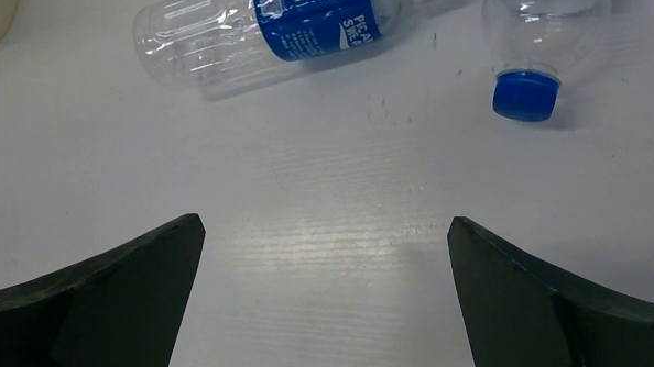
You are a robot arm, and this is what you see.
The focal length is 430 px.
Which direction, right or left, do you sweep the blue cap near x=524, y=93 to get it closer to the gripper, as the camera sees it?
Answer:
left
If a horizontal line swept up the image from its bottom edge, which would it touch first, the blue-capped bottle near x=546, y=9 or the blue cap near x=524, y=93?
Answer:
the blue cap
